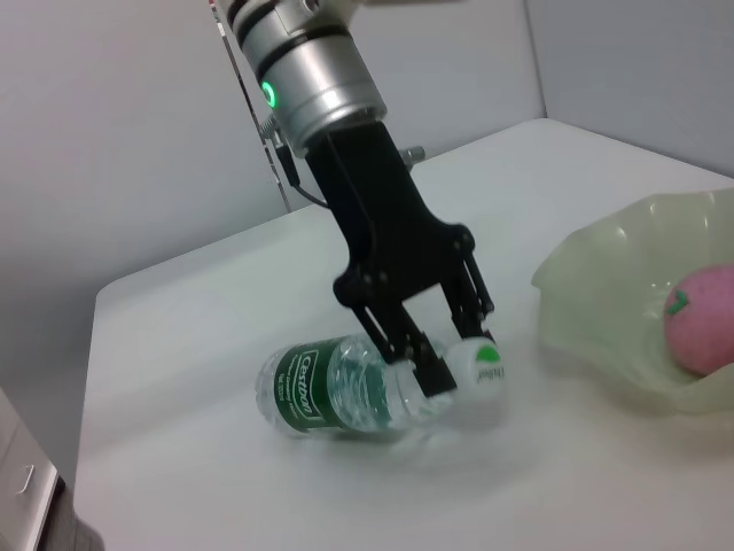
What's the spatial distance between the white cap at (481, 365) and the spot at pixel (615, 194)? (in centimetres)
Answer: 37.1 cm.
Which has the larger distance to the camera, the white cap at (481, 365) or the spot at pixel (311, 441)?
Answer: The spot at pixel (311, 441).
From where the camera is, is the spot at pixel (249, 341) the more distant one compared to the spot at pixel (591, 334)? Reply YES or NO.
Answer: YES.
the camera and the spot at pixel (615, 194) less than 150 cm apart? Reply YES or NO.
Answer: YES.
